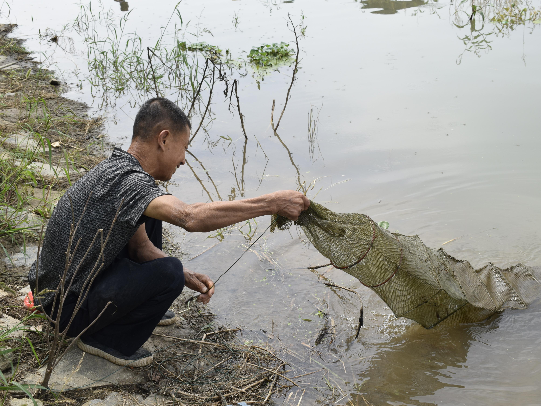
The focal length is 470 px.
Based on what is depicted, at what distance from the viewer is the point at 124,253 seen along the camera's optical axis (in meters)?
2.49

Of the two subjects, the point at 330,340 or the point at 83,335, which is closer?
the point at 83,335

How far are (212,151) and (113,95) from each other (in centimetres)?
251

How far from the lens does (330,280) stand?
3529mm

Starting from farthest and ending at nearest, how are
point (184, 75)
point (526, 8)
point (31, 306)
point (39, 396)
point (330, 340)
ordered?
point (526, 8) > point (184, 75) > point (330, 340) > point (31, 306) > point (39, 396)

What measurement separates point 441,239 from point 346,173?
1249 millimetres

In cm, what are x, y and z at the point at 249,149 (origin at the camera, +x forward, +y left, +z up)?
(546, 25, 62)

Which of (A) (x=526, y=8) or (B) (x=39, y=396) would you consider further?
(A) (x=526, y=8)

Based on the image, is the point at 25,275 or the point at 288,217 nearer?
the point at 288,217

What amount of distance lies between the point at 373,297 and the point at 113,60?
686 centimetres

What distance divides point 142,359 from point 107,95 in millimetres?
5558

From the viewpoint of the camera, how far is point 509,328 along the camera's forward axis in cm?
300

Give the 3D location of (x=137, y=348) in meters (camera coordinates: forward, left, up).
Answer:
(2.47, 0.70, -0.76)

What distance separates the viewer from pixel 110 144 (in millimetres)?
5583

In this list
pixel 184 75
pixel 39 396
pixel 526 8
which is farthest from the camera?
pixel 526 8

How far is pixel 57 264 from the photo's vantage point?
230 centimetres

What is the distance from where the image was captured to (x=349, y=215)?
2.71m

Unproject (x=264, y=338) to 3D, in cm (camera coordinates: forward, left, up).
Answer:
(291, 4, -84)

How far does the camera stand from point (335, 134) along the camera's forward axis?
555 centimetres

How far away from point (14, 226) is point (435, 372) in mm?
2990

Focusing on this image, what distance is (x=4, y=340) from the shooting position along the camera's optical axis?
7.72 ft

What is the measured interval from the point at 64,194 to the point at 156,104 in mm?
644

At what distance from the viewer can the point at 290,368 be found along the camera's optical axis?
265cm
